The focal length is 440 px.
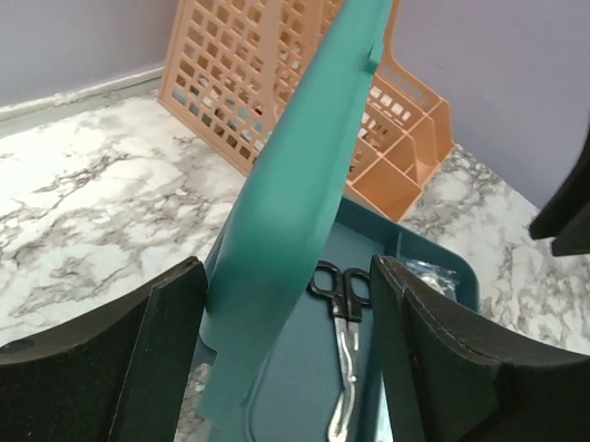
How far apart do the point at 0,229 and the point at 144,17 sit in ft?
0.96

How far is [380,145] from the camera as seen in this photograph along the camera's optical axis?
58.2 cm

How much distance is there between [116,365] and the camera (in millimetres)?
80

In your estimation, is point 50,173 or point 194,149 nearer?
point 50,173

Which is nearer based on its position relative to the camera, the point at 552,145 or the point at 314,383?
the point at 314,383

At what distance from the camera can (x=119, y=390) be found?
0.08 meters

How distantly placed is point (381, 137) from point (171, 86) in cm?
27.2

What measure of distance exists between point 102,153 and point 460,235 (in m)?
0.47

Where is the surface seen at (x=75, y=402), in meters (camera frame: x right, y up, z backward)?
(-0.033, -0.027, -0.067)

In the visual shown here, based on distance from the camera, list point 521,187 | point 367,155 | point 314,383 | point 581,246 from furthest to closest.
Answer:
point 521,187, point 367,155, point 581,246, point 314,383

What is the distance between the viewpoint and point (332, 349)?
30.0 cm

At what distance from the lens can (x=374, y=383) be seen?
0.29 m

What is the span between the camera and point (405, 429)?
4.03 inches

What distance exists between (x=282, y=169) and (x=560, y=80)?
0.74m

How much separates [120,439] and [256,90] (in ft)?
1.37

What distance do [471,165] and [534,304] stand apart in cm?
27.3

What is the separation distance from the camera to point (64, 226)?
0.39 m

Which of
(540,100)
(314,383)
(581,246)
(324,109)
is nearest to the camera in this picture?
(324,109)

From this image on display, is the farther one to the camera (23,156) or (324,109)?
(23,156)

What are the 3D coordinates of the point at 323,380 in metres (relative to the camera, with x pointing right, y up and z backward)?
(0.018, -0.102, -0.283)

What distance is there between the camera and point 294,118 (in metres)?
0.13

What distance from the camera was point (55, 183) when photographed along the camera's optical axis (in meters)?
0.41

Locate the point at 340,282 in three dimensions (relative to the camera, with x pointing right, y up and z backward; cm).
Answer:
(3.5, -4.7, -33.6)
